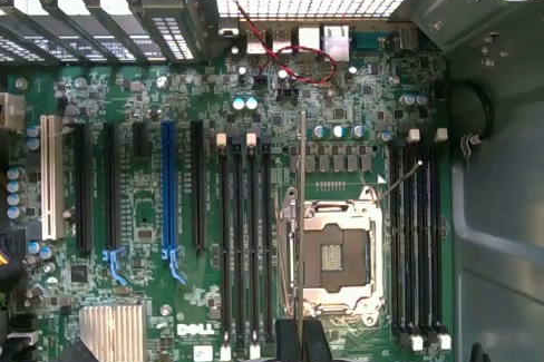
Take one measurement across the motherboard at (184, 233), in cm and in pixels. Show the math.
True size: about 31.0 cm
Edges: (28, 249), (450, 208)
Apparent size = sqrt((450 - 28)^2 + (249 - 208)^2) = 424 px
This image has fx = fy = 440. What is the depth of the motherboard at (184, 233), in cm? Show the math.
Depth = focal length * true size / apparent size = 440 * 31.0 / 424 = 32.2 cm
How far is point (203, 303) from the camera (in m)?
0.322
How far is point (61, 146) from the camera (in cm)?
31.6
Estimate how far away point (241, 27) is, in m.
0.301
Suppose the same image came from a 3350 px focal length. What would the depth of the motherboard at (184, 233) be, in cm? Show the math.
Depth = focal length * true size / apparent size = 3350 * 31.0 / 424 = 244.9 cm
